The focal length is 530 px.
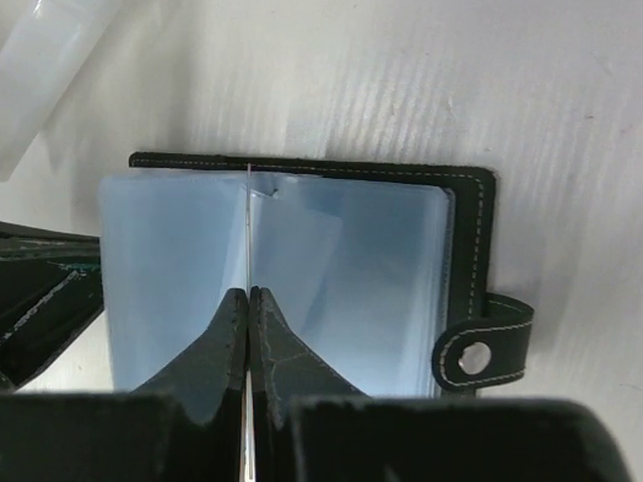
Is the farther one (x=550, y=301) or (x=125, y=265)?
(x=125, y=265)

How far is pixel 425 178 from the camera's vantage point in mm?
182

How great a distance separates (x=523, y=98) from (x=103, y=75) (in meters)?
0.183

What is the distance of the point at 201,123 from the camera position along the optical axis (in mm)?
221

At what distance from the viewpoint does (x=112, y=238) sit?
20.2 centimetres

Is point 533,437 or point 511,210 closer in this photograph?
point 533,437

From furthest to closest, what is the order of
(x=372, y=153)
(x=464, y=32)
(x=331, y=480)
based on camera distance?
1. (x=372, y=153)
2. (x=464, y=32)
3. (x=331, y=480)

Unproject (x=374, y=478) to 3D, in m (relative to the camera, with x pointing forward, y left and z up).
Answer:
(0.032, -0.003, -0.014)

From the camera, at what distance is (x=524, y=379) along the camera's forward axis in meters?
0.186

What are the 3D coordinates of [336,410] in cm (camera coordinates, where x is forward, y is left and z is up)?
(3.4, -0.1, -1.1)

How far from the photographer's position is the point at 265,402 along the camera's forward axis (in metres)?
0.073

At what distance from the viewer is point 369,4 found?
181 mm

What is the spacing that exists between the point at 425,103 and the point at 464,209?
37 millimetres

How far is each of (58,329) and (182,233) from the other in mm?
76

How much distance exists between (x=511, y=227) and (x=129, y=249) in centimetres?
13.8

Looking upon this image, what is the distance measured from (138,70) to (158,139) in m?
0.032

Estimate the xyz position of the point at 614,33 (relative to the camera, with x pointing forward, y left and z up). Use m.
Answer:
(0.155, -0.079, 0.057)

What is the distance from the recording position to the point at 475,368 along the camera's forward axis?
0.159 metres

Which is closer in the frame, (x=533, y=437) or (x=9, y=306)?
(x=533, y=437)

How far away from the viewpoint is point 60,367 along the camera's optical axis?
0.304 metres

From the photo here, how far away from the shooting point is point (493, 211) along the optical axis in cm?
17.8

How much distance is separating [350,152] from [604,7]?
0.277 feet

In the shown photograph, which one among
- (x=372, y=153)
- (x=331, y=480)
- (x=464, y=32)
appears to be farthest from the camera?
(x=372, y=153)
